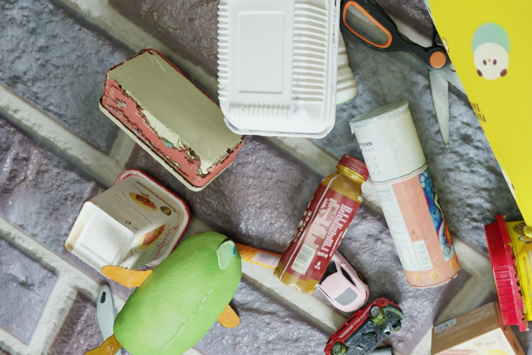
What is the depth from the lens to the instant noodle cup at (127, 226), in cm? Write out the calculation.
Edge pixels: (159, 183), (96, 271)
Physical size across the line of sight ≈ 14.1 cm
Size in pixels = √((159 - 96)² + (271 - 183)²) = 108 px
Focal length ≈ 560 px
Distance from the camera = focal length · physical size / size in pixels = 560 · 14.1 / 108 = 73.1 cm
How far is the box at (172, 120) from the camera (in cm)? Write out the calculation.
Edge pixels: (110, 68), (224, 170)
Physical size across the line of sight ≈ 18.7 cm
Size in pixels = √((224 - 110)² + (170 - 68)²) = 153 px
Distance from the camera = focal length · physical size / size in pixels = 560 · 18.7 / 153 = 68.4 cm
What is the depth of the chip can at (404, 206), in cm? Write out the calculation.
Edge pixels: (377, 108), (434, 287)
Physical size across the line of sight ≈ 22.1 cm
Size in pixels = √((434 - 377)² + (287 - 108)²) = 188 px
Distance from the camera = focal length · physical size / size in pixels = 560 · 22.1 / 188 = 65.8 cm
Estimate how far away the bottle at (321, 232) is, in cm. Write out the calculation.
Edge pixels: (358, 159), (291, 286)
Physical size across the line of sight ≈ 17.7 cm
Size in pixels = √((358 - 291)² + (286 - 159)²) = 144 px
Distance from the camera = focal length · physical size / size in pixels = 560 · 17.7 / 144 = 68.8 cm
